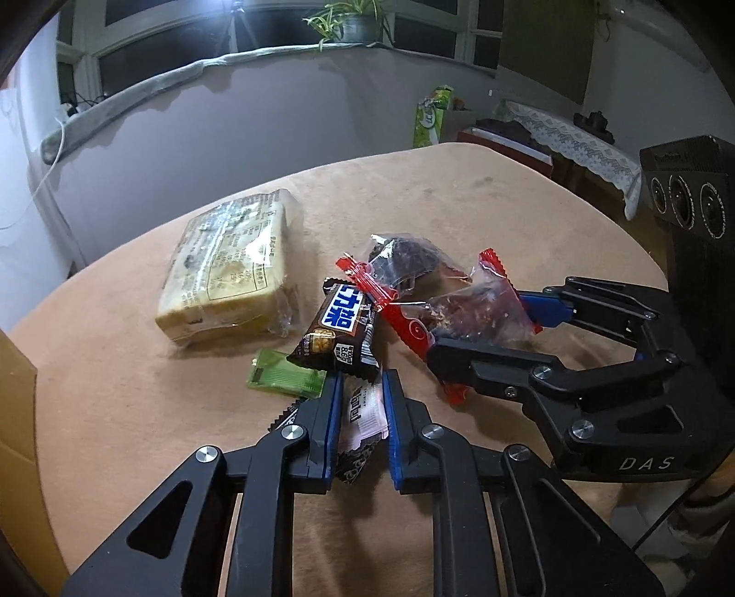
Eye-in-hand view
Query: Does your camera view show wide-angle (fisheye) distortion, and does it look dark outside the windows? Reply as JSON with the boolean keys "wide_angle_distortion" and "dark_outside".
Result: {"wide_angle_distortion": true, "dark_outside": true}
Query: Tell me by how much pixel [447, 178] is farther from the camera than the pink wrapper at [362, 413]. Measure in mm.
Result: Pixel [447, 178] sits 196 millimeters further back.
Query: Measure the straight-line distance from pixel [262, 422] to the table at [137, 391]. Measure in mm.
Result: I get 86 millimeters.
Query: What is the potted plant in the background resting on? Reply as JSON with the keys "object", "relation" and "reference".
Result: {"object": "potted plant", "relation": "on", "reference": "windowsill"}
Query: Tell me the distance from the viewpoint to the table at [137, 391]. Measure in mm.
Result: The camera is 123 millimeters from the table at [137, 391].
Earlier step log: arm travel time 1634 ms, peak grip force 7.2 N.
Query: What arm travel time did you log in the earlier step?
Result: The logged arm travel time was 1634 ms.
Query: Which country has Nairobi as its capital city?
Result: Kenya
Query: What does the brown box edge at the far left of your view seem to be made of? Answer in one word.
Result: Cardboard
